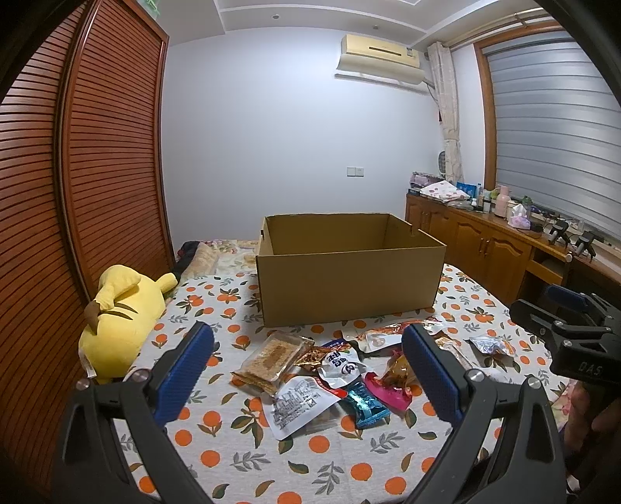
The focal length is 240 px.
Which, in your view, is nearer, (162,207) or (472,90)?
(162,207)

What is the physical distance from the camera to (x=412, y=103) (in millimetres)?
1941

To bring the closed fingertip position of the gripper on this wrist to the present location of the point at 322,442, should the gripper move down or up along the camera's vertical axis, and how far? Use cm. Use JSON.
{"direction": "down", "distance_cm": 15.0}

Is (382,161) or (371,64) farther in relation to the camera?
(382,161)

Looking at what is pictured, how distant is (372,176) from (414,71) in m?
1.238

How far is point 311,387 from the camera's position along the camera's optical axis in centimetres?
23.1

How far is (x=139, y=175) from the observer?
864mm

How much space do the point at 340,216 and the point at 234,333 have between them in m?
0.347

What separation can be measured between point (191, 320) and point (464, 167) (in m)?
2.436

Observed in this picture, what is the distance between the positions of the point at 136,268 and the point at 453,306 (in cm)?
114.1

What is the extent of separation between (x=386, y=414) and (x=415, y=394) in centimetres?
5.7

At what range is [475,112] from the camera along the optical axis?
4.780 feet

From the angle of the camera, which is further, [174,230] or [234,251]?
[174,230]

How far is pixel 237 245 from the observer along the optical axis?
1.438m

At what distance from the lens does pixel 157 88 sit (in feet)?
2.758

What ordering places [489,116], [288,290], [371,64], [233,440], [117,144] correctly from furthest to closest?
[371,64], [489,116], [117,144], [288,290], [233,440]

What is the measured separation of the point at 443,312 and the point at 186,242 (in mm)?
1324

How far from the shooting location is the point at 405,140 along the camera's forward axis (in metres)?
2.094

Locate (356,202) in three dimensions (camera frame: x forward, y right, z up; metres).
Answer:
(2.299, 0.474, 0.540)

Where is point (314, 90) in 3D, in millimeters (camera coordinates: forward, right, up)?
(1813, 61, 1536)

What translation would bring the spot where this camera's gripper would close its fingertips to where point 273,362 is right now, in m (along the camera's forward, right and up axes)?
(0.137, -0.042, -0.093)

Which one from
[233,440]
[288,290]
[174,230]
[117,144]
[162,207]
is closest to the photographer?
[233,440]

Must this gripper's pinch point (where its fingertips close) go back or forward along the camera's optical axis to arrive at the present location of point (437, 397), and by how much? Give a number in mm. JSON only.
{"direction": "back", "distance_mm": 63}

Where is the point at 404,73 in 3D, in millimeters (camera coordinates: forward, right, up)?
(1637, 923, 1768)

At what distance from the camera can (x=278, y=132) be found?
1.934 m

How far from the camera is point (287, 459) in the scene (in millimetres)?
165

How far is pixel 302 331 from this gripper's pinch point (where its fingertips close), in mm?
237
